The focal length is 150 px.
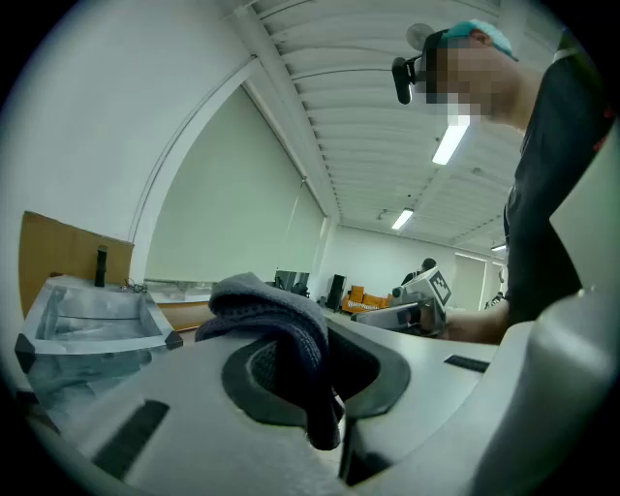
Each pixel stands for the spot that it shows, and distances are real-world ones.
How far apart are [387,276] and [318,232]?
240.1 centimetres

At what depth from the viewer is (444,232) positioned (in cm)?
327.4

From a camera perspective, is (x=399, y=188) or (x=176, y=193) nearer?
(x=176, y=193)

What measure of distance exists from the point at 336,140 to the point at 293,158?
2.353 feet

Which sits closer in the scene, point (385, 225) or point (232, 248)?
point (232, 248)

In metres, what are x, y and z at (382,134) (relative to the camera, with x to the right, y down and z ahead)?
(0.960, -1.489, 1.553)

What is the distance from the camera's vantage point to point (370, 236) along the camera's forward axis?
4.411 meters

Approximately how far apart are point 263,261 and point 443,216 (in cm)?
384.1

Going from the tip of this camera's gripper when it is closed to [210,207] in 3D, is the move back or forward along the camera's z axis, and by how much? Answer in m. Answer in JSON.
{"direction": "forward", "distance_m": 0.975}

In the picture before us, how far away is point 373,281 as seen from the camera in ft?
13.221

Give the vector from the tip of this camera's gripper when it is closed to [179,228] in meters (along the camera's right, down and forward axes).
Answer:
(-0.968, -0.184, 0.756)

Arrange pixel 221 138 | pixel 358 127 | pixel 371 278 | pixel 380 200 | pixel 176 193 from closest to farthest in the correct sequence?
pixel 176 193 → pixel 221 138 → pixel 358 127 → pixel 380 200 → pixel 371 278

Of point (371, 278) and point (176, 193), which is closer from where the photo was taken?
point (176, 193)

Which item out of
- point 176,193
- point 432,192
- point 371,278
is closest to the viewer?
point 176,193

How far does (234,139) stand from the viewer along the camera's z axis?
1122 millimetres

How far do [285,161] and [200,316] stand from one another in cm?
208.5

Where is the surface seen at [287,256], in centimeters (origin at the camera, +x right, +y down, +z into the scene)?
(-38.9, 17.9, 247.2)

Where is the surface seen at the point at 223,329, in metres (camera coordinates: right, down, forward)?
(-0.053, 0.051, 0.075)

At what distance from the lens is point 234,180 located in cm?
125.7

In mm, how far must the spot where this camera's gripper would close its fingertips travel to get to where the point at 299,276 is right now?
3285

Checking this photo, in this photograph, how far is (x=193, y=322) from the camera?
644 millimetres

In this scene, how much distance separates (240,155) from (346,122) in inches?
55.56

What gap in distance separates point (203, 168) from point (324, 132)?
1725 millimetres

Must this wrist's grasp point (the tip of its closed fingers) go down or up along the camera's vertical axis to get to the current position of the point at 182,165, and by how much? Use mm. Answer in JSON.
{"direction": "up", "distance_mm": 637}

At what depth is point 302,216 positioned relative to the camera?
2792mm

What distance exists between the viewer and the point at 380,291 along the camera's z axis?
3.905m

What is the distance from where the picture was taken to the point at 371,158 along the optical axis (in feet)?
6.722
